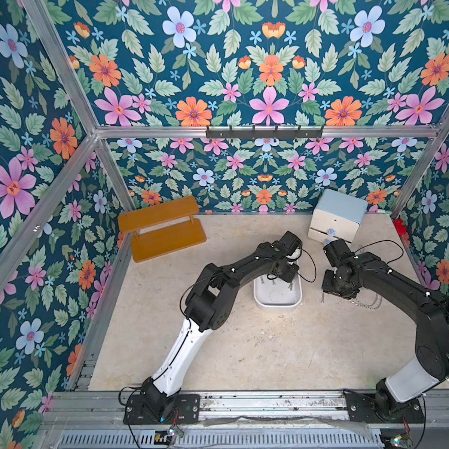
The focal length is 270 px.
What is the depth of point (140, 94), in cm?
86.4
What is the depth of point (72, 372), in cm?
86.1
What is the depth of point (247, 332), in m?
0.89
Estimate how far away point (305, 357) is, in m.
0.84
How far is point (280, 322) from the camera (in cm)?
90.6
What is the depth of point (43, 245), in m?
0.75
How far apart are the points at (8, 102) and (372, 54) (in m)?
0.95
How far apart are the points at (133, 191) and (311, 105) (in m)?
0.79
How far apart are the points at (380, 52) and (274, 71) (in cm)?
30.3
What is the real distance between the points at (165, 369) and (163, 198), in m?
0.76
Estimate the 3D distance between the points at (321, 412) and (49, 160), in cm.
103.3
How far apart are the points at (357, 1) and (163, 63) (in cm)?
53.8
